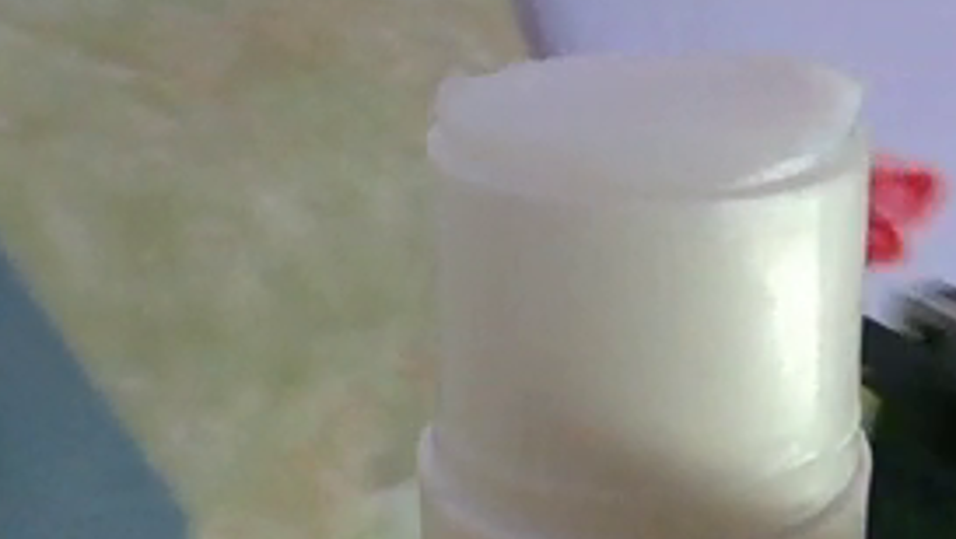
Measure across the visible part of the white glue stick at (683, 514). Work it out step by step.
Physical span ≈ 2.2 cm
Edge pixels: (425, 514), (863, 514)
Span in the image = 863 − 425 = 438 px
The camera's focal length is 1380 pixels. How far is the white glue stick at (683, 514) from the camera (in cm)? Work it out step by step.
Distance = focal length × physical span / span in the image = 1380 × 2.2 / 438 = 6.9 cm
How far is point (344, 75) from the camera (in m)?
0.67
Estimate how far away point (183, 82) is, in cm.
56.3
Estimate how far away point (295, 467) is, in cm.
52.9
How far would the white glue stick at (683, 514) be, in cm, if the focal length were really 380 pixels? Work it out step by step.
Distance = focal length × physical span / span in the image = 380 × 2.2 / 438 = 1.9 cm
